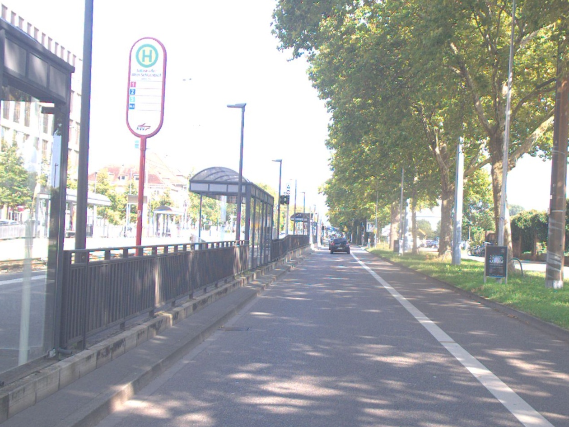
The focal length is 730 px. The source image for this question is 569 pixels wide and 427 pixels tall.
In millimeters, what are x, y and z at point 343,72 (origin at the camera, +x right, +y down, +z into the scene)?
(2436, -5468, 29835)

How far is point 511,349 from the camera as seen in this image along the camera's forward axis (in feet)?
33.2

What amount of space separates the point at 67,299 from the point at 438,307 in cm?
1110

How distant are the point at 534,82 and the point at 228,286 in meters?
13.7

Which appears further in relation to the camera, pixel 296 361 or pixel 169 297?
pixel 169 297

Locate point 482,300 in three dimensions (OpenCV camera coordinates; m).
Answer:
(4.81, 2.01, 17.43)

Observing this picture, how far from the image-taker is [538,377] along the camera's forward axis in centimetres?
804

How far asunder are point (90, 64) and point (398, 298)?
12029mm

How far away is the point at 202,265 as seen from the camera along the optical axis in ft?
45.0

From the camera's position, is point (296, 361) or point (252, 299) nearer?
point (296, 361)

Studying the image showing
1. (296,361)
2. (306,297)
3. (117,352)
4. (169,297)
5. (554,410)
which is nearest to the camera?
(554,410)

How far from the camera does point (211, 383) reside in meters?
7.62

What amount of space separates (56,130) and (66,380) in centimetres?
206

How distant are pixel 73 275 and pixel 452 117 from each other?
30456 mm

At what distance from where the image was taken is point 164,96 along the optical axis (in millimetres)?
10652

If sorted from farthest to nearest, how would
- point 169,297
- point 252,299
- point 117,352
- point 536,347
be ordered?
point 252,299 → point 169,297 → point 536,347 → point 117,352

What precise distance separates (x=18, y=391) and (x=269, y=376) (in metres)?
3.09

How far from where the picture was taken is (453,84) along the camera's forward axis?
35791 millimetres

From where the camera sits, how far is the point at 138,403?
675cm

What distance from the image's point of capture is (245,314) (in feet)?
47.9

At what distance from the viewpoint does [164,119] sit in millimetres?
10589

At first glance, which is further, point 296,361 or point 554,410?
point 296,361

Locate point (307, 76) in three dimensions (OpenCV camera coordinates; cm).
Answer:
(129, -731, 4087)
